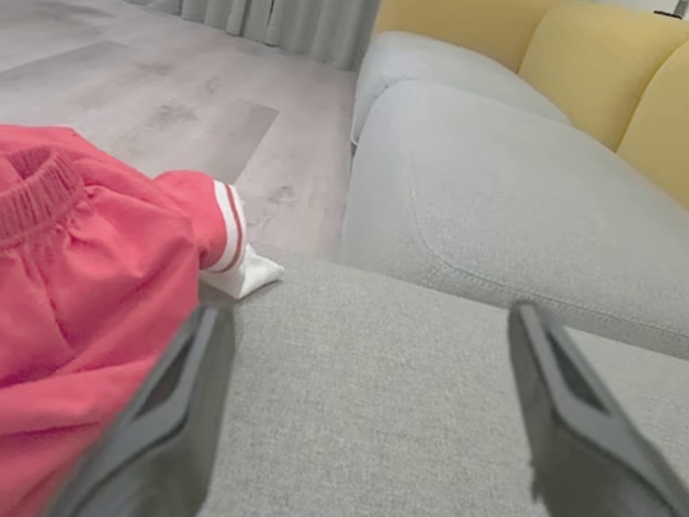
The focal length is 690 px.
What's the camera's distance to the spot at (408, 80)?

Approximately 1655 millimetres

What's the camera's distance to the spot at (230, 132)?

Approximately 2026 millimetres

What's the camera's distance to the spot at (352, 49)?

Approximately 3690 millimetres

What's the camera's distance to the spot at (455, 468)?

Approximately 302 millimetres

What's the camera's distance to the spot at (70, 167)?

Approximately 246 millimetres

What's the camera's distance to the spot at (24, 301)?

Approximately 213 millimetres

